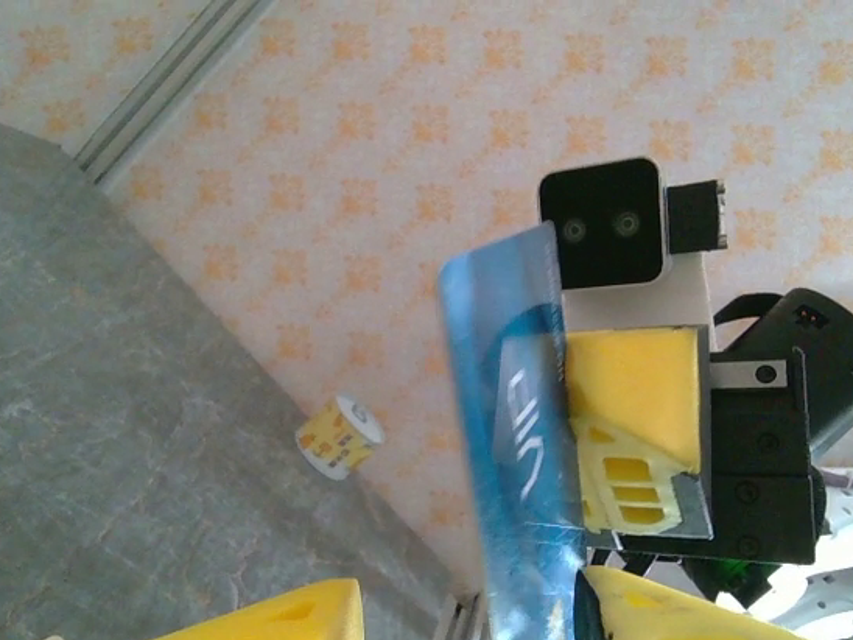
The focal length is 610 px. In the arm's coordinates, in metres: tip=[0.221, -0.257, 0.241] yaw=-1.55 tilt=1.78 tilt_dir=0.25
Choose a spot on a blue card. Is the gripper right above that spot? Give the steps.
Blue card: pixel (506, 452)
Going straight down, the gripper lands at: (475, 601)
Gap right in the image ≈ -0.013 m, after correcting for the viewing angle (in raw pixels, the point is right of the landing spot)
Gap up in the image ≈ 0.002 m
Image right, in the arm's axes = (cos(yaw), sin(yaw)) = (cos(-1.55), sin(-1.55)) = (0.021, -1.000)
Image up, in the arm's axes = (-sin(yaw), cos(yaw)) = (1.000, 0.021)
Move = gap right · image right + gap up · image up = -0.013 · (0.021, -1.000) + 0.002 · (1.000, 0.021) = (0.002, 0.013) m
Target = tip + move = (0.221, -0.257) + (0.002, 0.013) = (0.223, -0.244) m
Length of the move = √(0.002² + 0.013²) = 0.013 m
Lined up (within 0.02 m)? 0.013 < 0.02, so yes
